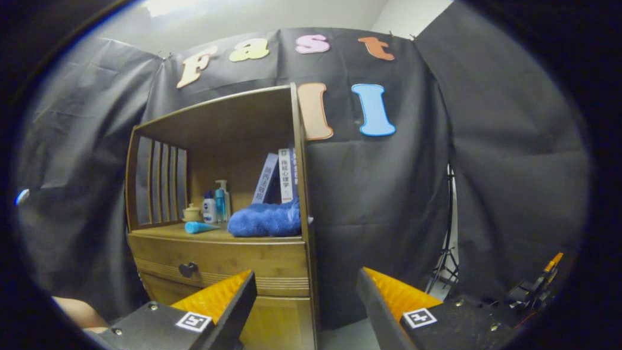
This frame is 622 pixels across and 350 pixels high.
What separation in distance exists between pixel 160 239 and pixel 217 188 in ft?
1.330

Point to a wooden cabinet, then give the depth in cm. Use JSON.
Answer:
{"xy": [279, 328], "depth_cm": 32.8}

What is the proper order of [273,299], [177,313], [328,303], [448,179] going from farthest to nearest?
[448,179]
[328,303]
[273,299]
[177,313]

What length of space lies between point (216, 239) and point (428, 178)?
0.882 m

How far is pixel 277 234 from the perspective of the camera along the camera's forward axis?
14.64 inches

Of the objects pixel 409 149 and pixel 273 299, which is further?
pixel 409 149

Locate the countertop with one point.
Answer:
(172, 231)

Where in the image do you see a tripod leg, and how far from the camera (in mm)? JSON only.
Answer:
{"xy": [446, 256], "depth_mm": 822}

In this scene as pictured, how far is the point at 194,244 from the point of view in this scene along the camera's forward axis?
36.5 centimetres

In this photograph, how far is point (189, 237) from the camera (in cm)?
37.6

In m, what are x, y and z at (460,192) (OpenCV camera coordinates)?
(0.733, 0.067, 0.750)

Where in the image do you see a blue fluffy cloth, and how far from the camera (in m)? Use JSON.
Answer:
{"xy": [266, 220], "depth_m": 0.368}

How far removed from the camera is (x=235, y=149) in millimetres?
779

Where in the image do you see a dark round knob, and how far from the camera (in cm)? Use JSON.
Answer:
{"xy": [188, 269], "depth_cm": 32.5}

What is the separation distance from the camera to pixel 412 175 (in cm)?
78.4

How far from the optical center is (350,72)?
866 millimetres

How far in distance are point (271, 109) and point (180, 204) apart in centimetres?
59.5

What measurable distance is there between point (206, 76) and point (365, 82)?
87.2 centimetres

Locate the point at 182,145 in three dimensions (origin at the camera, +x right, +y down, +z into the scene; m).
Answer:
(-0.552, -0.165, 0.712)

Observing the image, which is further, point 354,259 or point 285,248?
point 354,259

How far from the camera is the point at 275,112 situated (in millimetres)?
568

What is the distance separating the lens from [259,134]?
29.10 inches

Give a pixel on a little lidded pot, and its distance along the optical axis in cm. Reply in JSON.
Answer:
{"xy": [191, 213], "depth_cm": 64.7}
